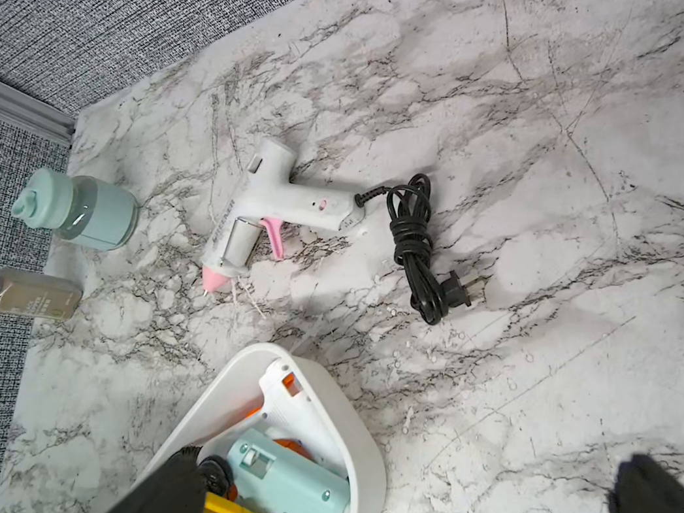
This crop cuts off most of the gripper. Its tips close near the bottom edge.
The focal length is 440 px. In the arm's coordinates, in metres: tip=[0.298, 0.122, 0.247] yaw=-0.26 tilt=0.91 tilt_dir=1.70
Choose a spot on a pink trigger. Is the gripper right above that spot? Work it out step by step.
Pink trigger: at (273, 225)
Going straight down, the gripper lands at: (564, 437)
Error right in the picture ≈ -0.250 m
Error up in the picture ≈ 0.174 m
Picture right, in the arm's axes = (cos(yaw), sin(yaw)) = (cos(-0.26), sin(-0.26)) = (0.966, -0.257)
Picture up, in the arm's axes = (-sin(yaw), cos(yaw)) = (0.257, 0.966)
Move = error right * picture right + error up * picture up = -0.250 * (0.966, -0.257) + 0.174 * (0.257, 0.966) = (-0.197, 0.232) m
Target = tip + move = (0.298, 0.122) + (-0.197, 0.232) = (0.101, 0.354) m
Distance to move = sqrt((-0.197)^2 + 0.232^2) = 0.304 m
Lined up (within 0.02 m)? 0.304 >= 0.02, so no
